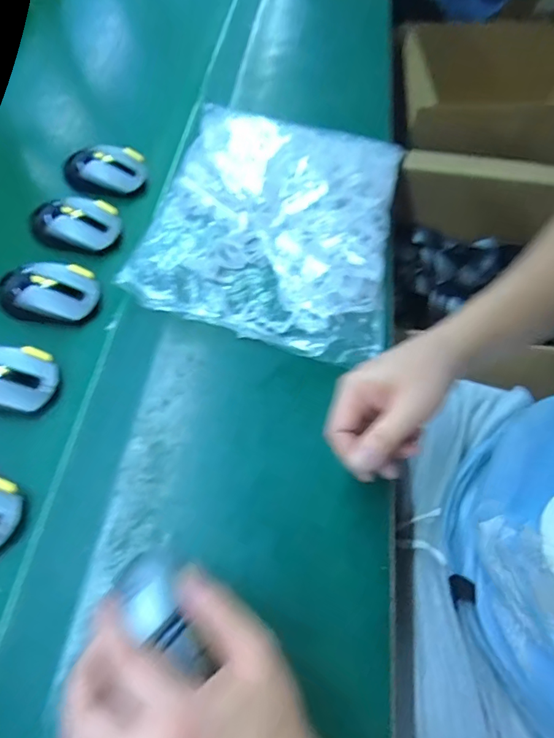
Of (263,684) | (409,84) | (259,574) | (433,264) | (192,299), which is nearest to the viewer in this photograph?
(263,684)

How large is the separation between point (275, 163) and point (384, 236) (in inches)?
6.65

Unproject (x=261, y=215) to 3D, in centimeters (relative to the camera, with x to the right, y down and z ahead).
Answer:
(-1.9, -18.7, 53.7)

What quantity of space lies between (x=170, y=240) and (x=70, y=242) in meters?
0.12

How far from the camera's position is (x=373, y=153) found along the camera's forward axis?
1.936ft

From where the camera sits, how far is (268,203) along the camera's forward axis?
1.778 ft

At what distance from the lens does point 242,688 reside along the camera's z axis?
0.805 feet

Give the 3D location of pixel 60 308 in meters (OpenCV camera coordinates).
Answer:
(-0.235, -0.066, 0.481)

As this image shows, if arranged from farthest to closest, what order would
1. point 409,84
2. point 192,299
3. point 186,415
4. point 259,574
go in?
point 409,84, point 192,299, point 186,415, point 259,574

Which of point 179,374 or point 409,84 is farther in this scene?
point 409,84

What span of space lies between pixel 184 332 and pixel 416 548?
1.120 feet

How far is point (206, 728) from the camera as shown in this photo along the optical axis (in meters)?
0.23

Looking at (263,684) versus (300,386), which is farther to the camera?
(300,386)

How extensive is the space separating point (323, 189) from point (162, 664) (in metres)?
0.50

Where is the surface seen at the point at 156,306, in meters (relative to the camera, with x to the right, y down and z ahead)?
(-0.128, -0.067, 0.471)

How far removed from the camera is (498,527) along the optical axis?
1.064 ft

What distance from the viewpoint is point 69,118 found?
1.33 m

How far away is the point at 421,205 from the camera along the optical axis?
2.726 ft

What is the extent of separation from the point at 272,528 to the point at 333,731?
0.520 feet

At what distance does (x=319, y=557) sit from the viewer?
38.4cm

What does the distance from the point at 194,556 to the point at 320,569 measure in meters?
0.11

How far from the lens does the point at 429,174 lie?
0.78 meters

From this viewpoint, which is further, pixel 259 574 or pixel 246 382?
pixel 246 382
